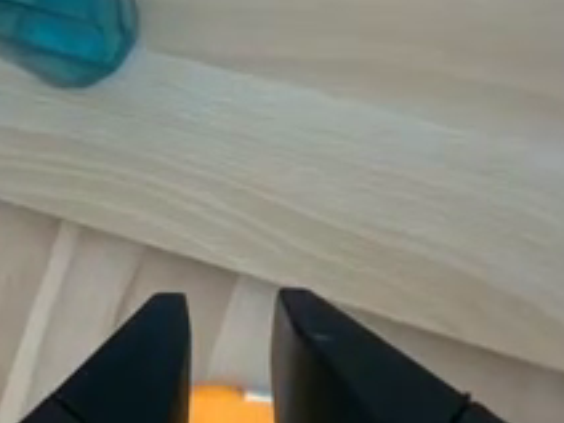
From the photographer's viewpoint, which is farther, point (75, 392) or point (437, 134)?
point (437, 134)

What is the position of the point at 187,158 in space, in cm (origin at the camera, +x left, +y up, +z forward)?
(4.4, 2.4, 38.8)

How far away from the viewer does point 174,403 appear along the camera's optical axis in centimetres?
7.6

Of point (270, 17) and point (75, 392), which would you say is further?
point (270, 17)

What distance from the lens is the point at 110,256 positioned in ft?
1.384

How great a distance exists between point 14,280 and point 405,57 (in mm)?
217

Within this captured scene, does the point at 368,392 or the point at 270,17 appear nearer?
the point at 368,392

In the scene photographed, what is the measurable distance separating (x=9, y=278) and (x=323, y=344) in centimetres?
36.4

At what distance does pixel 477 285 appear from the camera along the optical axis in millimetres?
371

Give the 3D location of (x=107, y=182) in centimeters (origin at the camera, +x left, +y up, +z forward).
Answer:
(8.1, 1.3, 38.9)

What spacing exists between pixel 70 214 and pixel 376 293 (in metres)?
0.141

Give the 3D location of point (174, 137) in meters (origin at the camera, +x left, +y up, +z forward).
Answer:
(0.050, 0.034, 0.391)

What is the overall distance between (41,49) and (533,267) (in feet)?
0.717

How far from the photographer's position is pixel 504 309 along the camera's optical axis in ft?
1.211

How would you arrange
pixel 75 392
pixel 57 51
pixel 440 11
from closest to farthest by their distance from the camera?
pixel 75 392, pixel 57 51, pixel 440 11

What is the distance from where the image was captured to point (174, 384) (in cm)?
7.9

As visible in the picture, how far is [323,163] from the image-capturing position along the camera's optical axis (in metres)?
0.383

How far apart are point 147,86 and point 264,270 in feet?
0.332

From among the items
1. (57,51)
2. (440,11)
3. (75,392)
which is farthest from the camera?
(440,11)

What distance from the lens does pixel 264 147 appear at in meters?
0.386

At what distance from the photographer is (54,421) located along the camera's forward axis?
69 mm

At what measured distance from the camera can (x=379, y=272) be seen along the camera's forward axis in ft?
1.227

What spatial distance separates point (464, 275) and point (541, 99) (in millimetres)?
81
